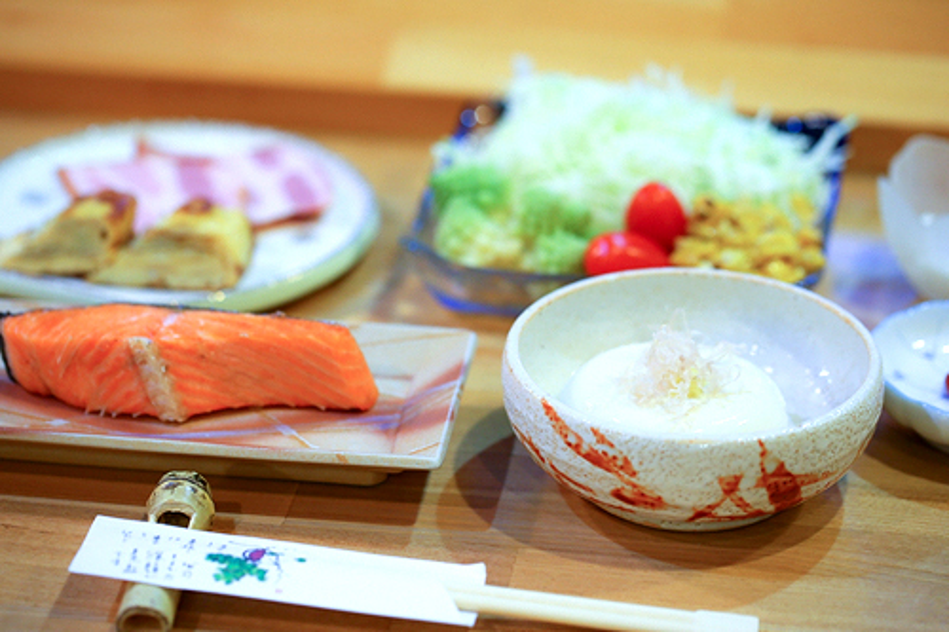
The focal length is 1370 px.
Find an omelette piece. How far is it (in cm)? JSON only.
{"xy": [185, 251], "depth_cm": 55.9}
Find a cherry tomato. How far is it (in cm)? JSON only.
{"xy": [621, 253], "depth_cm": 53.6}
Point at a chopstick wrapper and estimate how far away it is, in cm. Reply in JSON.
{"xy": [274, 570], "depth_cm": 41.6}
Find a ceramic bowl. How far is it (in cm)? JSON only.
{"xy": [693, 465], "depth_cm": 40.7}
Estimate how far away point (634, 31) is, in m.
0.792
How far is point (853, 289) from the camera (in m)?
0.573
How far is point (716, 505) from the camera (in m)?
0.416
